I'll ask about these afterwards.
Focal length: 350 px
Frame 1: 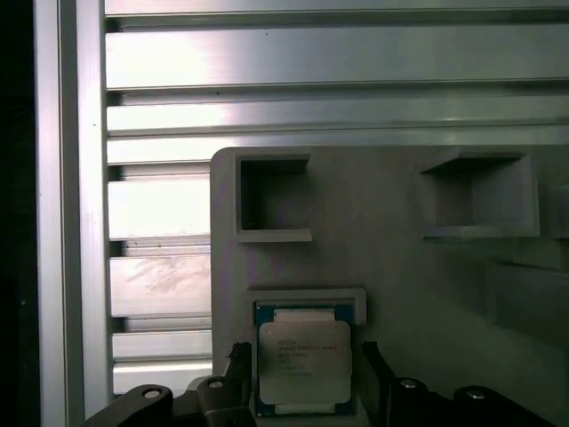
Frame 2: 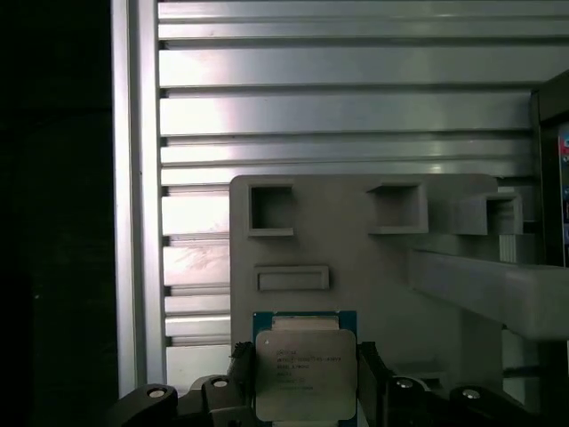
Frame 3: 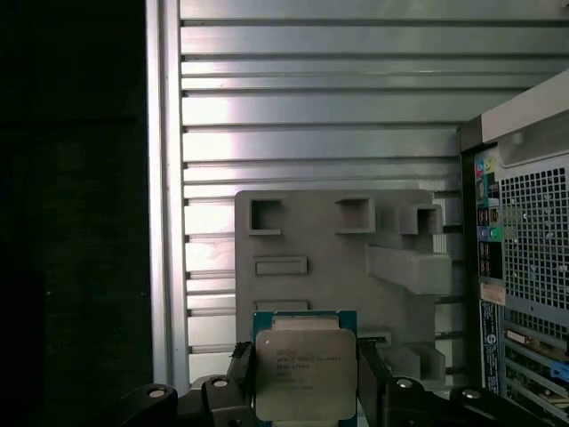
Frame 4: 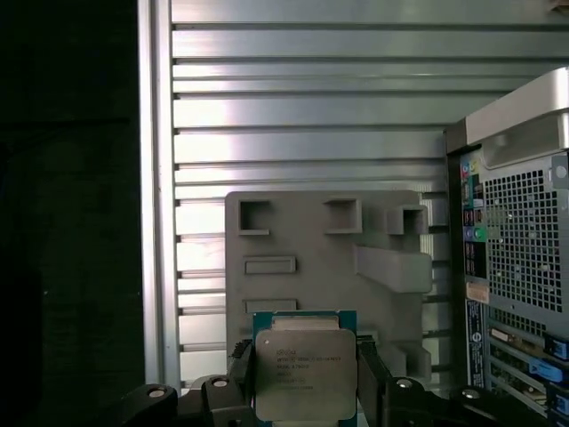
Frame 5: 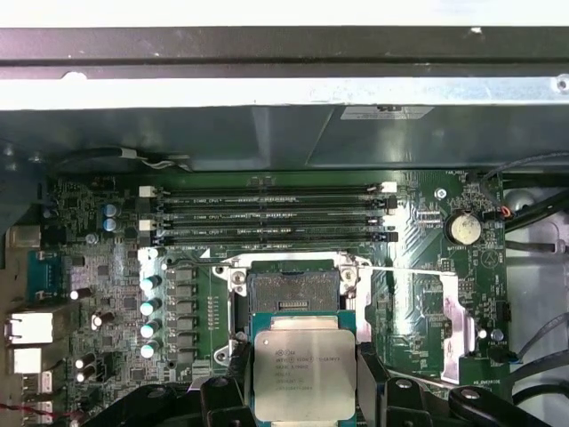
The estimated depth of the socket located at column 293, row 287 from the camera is 22.6 cm.
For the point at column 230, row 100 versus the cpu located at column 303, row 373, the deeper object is the cpu located at column 303, row 373.
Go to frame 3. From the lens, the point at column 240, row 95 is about 39.0 cm away.
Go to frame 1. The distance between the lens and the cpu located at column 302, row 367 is 16.2 cm.
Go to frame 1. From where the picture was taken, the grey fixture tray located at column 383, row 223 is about 18.0 cm away.
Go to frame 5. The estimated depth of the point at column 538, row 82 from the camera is 8.3 cm.
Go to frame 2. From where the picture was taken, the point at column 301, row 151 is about 28.7 cm away.
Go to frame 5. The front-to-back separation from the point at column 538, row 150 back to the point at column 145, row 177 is 4.4 cm.
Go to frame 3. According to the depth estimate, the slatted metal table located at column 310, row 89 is 39.3 cm from the camera.
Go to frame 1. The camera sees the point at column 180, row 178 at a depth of 18.6 cm.
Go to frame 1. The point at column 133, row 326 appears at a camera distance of 18.5 cm.
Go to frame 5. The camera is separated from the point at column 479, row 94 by 8.3 cm.
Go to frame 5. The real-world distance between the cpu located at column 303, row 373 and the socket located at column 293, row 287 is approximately 8.1 cm.
